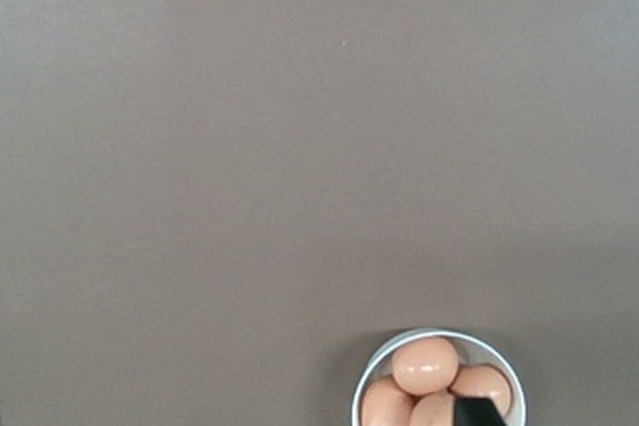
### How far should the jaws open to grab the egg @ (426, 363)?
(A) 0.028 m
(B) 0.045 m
(B)

